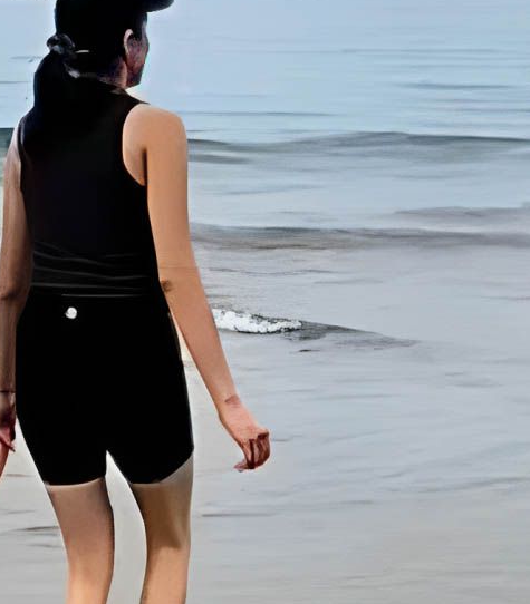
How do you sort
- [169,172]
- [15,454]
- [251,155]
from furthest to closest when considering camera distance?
[251,155], [15,454], [169,172]

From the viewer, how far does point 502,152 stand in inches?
174

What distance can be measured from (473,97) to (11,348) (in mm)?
1826

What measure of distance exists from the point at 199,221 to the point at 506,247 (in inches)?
33.5

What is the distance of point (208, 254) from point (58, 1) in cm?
114

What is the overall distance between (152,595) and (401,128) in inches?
72.2

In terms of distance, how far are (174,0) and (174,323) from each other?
75cm

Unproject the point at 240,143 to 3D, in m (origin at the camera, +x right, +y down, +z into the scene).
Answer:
(-0.06, -0.38, 4.10)

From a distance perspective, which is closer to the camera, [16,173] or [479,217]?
[16,173]

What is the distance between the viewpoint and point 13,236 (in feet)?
9.75

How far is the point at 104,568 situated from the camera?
9.93ft

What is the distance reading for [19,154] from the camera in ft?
9.72

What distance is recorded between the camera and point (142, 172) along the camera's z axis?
2.86m

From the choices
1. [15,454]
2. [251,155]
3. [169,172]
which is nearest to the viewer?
[169,172]

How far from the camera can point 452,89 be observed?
446 cm

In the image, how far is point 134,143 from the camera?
2.85 m

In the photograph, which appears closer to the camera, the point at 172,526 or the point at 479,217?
the point at 172,526

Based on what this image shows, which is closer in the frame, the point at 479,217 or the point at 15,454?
the point at 15,454

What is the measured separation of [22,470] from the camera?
354 cm

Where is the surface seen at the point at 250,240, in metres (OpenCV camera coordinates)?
(-0.03, -0.14, 4.01)

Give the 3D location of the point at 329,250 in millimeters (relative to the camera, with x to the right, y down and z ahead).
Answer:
(161, -129, 4289)

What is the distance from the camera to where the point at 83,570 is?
9.94 ft

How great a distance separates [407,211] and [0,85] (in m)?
1.30
